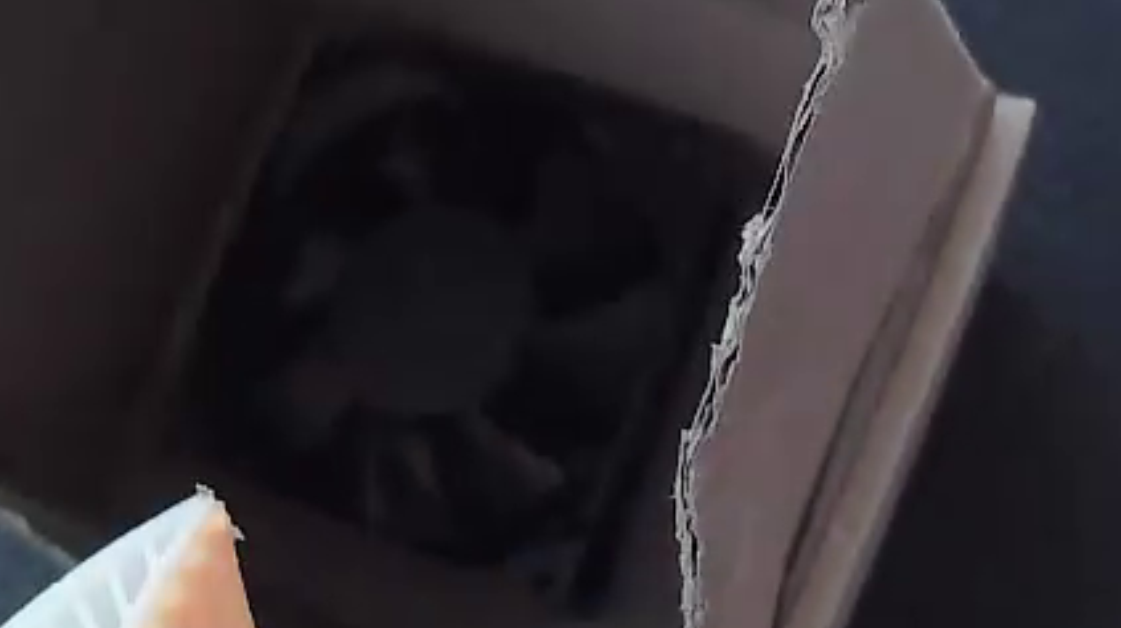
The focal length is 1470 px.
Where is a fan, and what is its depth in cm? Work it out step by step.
Location: (462, 292)
Edge pixels: (374, 530), (542, 78)
Span in pixels = √((542 - 374)² + (530 - 78)²) = 482 px
Real span ≈ 9.8 cm
Distance = focal length × real span / span in pixels = 1470 × 9.8 / 482 = 29.9 cm
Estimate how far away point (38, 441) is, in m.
0.270
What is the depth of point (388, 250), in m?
0.283
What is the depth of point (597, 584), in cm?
28.9
